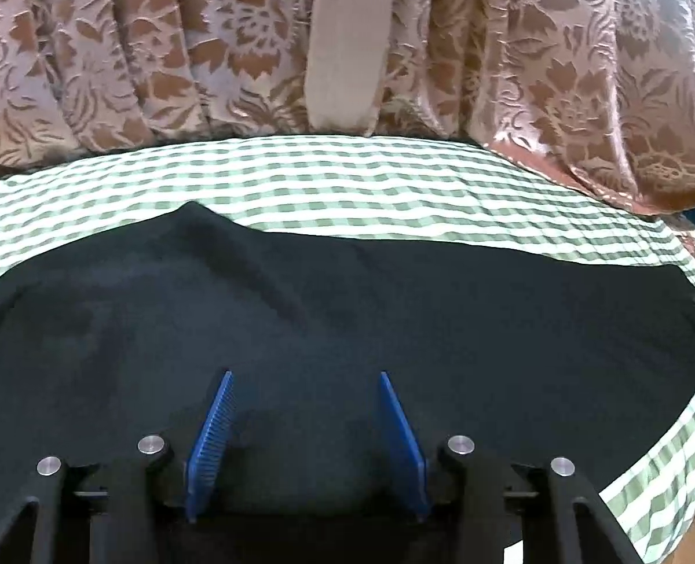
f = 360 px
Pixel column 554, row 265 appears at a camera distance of 0.28 m.
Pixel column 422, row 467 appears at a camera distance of 0.07 m.
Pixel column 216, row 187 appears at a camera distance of 0.32 m.
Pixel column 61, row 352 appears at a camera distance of 0.16 m.
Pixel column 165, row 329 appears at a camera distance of 0.18 m.
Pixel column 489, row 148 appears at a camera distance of 0.50 m.
